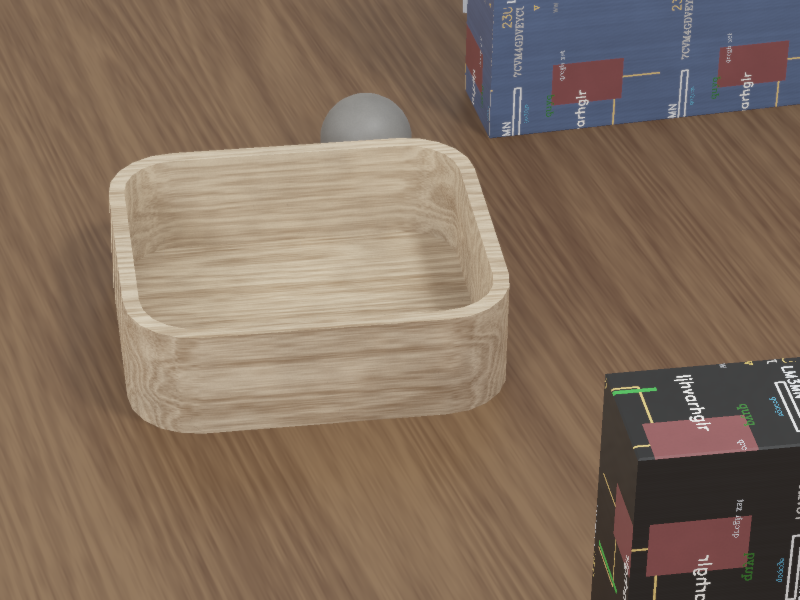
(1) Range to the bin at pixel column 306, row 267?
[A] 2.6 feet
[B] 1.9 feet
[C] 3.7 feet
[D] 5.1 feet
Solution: D
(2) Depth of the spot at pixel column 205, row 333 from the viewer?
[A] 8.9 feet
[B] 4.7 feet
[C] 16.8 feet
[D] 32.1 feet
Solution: B
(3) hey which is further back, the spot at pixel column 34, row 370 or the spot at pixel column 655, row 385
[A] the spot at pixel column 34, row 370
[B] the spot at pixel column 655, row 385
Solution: A
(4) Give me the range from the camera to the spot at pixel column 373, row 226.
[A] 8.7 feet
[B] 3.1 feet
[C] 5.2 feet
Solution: C
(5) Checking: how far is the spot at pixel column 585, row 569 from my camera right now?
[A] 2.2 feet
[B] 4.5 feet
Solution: B
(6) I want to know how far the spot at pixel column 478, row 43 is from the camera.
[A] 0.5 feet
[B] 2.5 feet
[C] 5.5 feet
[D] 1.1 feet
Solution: C
